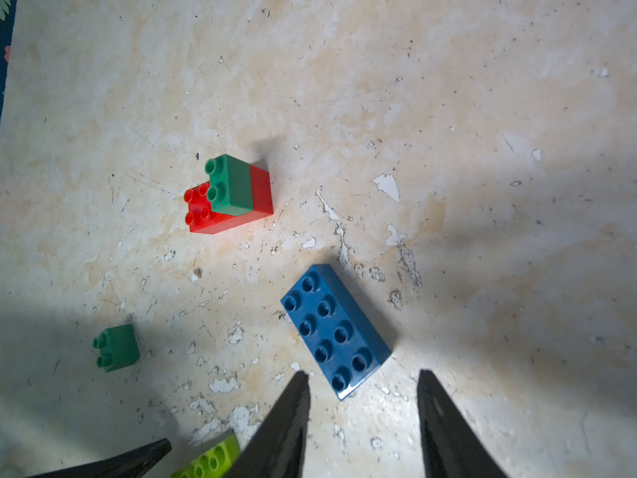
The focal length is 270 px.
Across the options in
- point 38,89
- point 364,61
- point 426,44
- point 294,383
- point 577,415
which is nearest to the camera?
point 294,383

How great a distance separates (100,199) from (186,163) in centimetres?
14.2

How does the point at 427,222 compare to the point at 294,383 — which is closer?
the point at 294,383

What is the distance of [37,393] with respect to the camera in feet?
1.20

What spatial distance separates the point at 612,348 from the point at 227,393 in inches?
9.04

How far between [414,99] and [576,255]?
113 millimetres

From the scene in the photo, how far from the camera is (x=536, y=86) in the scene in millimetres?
118

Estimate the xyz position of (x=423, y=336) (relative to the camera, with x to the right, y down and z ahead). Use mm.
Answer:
(57, 49, 139)

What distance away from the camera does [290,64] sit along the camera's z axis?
0.661ft

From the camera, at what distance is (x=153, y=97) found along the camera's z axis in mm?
291

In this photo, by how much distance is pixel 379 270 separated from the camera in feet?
0.51

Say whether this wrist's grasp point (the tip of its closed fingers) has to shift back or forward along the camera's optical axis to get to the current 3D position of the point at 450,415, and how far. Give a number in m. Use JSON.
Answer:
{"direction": "back", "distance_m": 0.025}

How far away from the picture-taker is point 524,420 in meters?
0.11

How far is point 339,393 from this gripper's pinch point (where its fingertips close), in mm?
53

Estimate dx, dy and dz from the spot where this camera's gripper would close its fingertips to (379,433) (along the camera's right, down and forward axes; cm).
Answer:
(2.1, 5.3, 5.4)

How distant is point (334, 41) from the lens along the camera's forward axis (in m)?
0.18

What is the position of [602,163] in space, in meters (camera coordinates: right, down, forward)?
(0.128, -0.032, 0.103)

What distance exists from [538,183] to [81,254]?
43.1 centimetres

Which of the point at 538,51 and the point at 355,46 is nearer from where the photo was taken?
the point at 538,51

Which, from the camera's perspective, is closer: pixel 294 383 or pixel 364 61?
pixel 294 383

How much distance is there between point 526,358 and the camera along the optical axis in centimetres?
11.4

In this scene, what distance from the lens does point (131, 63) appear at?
1.046ft

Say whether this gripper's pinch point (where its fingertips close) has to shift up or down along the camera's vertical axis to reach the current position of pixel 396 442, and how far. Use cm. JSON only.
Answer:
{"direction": "down", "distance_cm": 5.5}

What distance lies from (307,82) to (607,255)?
19.7cm

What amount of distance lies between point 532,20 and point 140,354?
1.202 feet

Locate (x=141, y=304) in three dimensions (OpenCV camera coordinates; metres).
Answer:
(-0.161, 0.056, 0.275)

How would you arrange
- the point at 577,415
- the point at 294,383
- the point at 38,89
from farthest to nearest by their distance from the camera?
the point at 38,89 > the point at 577,415 > the point at 294,383
